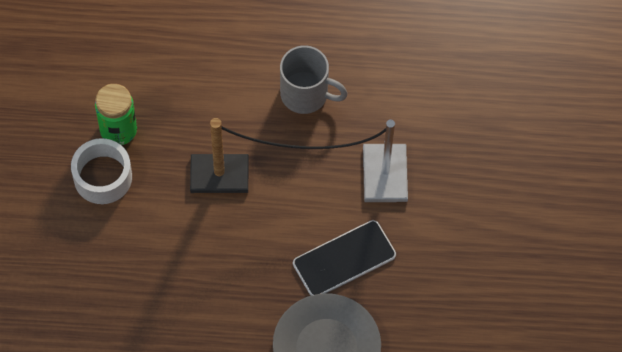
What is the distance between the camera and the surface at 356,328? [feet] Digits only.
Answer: 10.4
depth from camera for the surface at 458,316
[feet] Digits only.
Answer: 10.5
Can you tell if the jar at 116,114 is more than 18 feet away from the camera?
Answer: No
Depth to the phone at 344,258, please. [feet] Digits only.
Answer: 10.6
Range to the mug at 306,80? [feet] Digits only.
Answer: 11.0
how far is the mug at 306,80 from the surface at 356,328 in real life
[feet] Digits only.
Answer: 1.5
